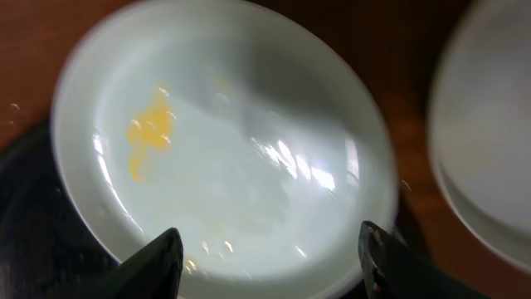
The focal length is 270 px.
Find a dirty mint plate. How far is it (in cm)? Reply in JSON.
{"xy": [224, 149], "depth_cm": 16.8}
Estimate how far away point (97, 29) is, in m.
0.17
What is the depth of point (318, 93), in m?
0.15
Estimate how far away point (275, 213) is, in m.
0.17
